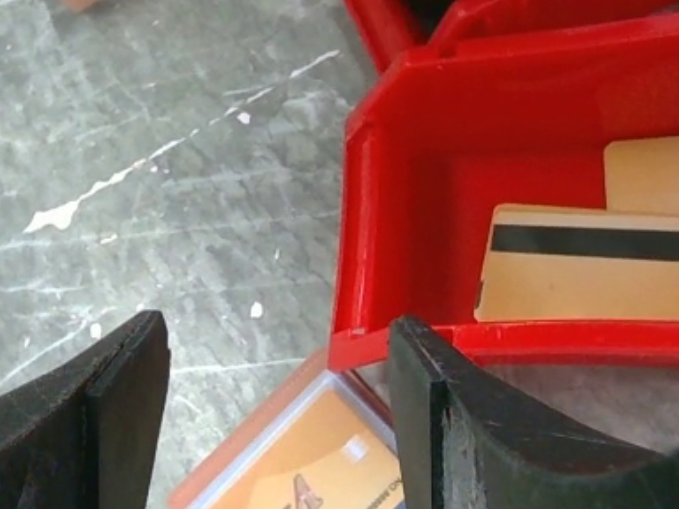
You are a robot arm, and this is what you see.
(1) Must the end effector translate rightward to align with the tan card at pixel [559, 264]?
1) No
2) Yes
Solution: 2
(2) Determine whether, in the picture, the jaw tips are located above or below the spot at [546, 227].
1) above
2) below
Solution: 2
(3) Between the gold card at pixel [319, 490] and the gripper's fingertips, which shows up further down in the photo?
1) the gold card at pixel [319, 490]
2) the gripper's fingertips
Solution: 1
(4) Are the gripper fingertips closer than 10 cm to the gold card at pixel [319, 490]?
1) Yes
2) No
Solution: 2
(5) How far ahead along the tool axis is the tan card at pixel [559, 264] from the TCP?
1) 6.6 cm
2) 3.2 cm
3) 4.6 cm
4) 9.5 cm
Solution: 4
